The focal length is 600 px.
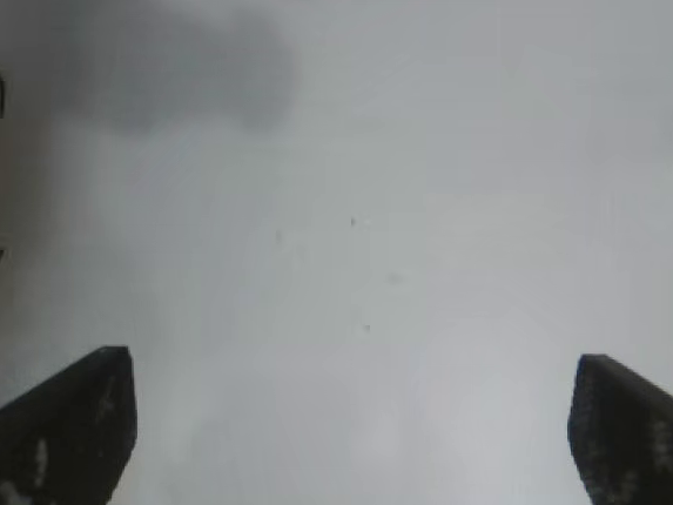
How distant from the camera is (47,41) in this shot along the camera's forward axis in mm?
354

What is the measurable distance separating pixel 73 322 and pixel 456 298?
226 mm

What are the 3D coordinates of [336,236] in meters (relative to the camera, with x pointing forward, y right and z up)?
(0.355, 0.000, 0.009)

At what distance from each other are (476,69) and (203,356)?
234 millimetres

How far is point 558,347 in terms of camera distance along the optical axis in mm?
358

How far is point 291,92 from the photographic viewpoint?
1.158 ft

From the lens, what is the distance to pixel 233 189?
14.01 inches

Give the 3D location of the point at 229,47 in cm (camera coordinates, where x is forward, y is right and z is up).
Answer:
(35.3, -6.2, 12.0)

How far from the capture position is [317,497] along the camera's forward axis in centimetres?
36.7

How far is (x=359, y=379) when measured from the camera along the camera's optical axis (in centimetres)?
36.2

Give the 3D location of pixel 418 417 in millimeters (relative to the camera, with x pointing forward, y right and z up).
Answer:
(363, 49, -99)

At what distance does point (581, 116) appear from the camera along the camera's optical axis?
0.350 m

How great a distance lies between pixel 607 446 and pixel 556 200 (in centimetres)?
26.6

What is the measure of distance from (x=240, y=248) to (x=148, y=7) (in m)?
0.150

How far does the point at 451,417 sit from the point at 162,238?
0.662 ft

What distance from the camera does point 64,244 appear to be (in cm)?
36.0

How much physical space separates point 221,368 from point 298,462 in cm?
7.3

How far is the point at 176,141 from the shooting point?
356 mm
